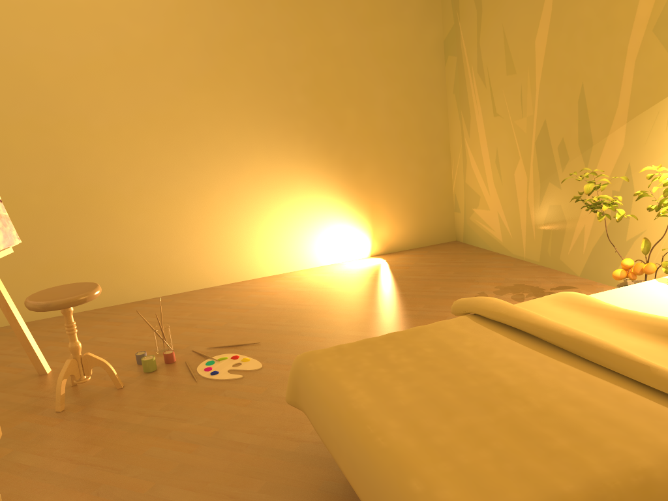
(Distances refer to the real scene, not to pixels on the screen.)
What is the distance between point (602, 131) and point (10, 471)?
360 centimetres

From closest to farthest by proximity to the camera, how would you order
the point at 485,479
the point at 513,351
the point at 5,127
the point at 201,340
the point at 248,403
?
the point at 485,479 < the point at 513,351 < the point at 248,403 < the point at 201,340 < the point at 5,127

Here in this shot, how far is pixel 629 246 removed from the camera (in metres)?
3.53

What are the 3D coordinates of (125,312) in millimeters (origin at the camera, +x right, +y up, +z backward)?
(-1561, -462, -4333)

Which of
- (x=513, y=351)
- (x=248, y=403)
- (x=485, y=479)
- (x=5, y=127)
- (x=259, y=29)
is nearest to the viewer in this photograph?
(x=485, y=479)

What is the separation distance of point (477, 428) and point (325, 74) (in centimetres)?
386

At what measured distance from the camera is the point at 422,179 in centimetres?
525

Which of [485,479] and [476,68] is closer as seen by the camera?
[485,479]

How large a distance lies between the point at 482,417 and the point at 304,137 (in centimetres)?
363

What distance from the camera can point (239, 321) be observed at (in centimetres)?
382

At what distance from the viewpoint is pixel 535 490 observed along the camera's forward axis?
121 centimetres

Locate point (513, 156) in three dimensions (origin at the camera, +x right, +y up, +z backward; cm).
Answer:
(138, 72, -444)

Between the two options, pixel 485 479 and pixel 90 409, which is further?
pixel 90 409

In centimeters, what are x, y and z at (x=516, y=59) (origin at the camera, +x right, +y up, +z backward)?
(133, 139, -421)

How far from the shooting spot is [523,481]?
1247mm

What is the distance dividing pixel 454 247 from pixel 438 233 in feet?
0.83

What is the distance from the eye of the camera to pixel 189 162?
455 cm

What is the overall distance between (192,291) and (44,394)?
1.78 metres

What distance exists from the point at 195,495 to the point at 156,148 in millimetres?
3057

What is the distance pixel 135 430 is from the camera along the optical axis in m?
2.54

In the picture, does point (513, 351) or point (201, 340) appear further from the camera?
point (201, 340)

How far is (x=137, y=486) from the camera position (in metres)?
2.12

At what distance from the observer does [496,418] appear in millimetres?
1509
